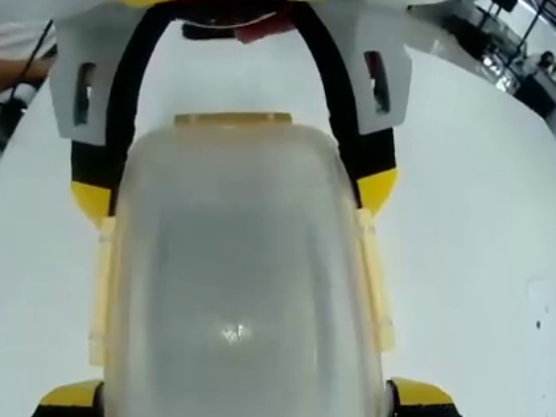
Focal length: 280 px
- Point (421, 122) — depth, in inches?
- It's roughly 11.9 in from the lens.
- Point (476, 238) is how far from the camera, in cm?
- The depth is 22.8 cm.
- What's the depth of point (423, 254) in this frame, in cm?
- 20.7 cm from the camera.
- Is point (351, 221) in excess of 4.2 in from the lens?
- Yes
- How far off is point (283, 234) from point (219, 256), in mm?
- About 39 mm apart.
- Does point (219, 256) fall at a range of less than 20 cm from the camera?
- Yes
